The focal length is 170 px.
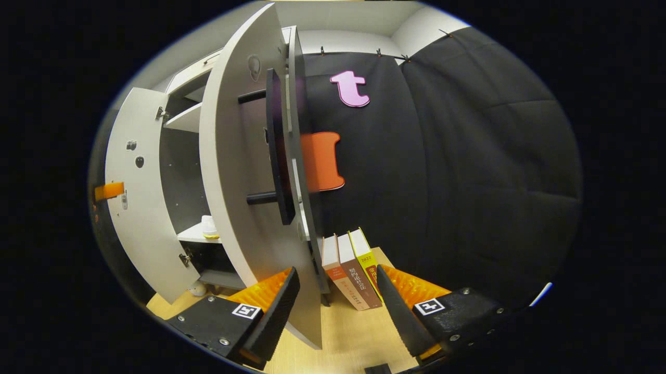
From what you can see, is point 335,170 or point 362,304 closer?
point 362,304

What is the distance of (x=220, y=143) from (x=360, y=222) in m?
0.797

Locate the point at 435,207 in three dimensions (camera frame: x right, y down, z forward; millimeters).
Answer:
(579, 105, 814)

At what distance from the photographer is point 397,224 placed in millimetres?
839

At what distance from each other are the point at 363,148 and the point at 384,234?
0.528 metres

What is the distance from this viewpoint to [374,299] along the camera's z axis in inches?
15.72

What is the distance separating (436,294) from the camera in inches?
3.05

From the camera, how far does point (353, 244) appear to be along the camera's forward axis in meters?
0.422

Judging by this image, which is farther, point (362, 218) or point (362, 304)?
point (362, 218)

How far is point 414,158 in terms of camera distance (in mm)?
807

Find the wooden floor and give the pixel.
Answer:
(343,337)

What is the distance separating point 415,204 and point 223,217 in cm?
90.6

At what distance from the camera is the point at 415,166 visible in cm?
81.1

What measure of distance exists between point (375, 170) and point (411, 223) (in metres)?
0.398

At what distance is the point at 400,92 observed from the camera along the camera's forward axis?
2.551 ft

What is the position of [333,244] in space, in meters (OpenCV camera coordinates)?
(-0.002, 0.172, 0.450)

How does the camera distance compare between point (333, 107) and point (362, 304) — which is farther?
point (333, 107)

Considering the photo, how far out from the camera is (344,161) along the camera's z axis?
791 mm
